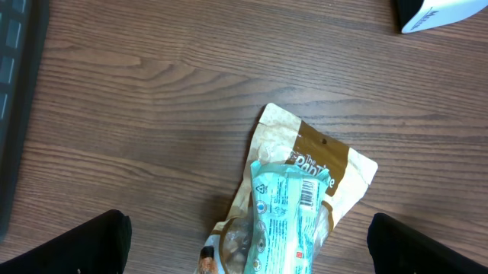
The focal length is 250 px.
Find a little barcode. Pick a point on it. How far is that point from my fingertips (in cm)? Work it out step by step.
Where the fingertips would meet: pixel (242, 225), depth ≈ 9.5 cm
Little barcode: pixel (309, 190), depth ≈ 24.3 cm
Forward = object depth - fingertip depth = 24.3 - 9.5 = 14.8 cm
Right of the fingertips ≈ 6.3 cm
Down from the fingertips ≈ 1.8 cm
Straight-line distance = sqrt(forward^2 + right^2 + down^2) = sqrt(14.8^2 + 6.3^2 + 1.8^2) = 16.2 cm
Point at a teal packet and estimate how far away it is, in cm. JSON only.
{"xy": [288, 190], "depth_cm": 24.3}
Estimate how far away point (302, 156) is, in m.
0.261
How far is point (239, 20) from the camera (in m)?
0.296
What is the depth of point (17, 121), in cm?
28.7
